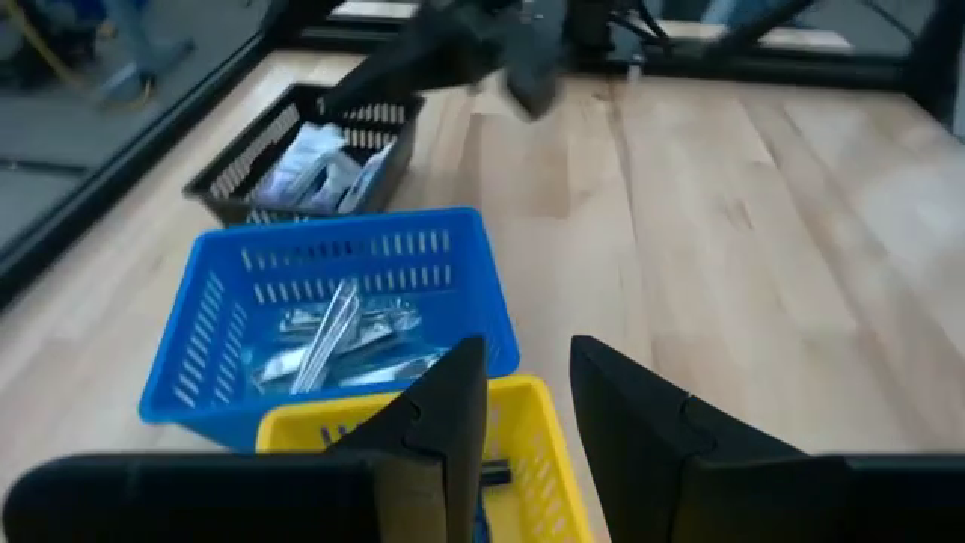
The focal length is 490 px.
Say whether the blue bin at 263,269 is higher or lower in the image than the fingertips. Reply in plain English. The blue bin at 263,269 is higher in the image.
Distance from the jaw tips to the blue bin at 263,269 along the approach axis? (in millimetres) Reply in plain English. 167 mm along the approach axis.
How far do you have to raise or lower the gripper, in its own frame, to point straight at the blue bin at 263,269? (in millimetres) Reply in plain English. The gripper should go 36 mm down.
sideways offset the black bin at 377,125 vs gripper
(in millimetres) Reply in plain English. About 100 mm to the left, I think.
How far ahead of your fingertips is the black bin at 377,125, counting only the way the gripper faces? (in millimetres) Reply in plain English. Around 316 mm to go.
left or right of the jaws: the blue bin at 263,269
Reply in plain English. I'm going with left.
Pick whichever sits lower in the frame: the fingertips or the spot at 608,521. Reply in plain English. The spot at 608,521 is lower in the frame.
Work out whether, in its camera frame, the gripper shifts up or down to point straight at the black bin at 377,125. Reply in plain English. In the picture, up.
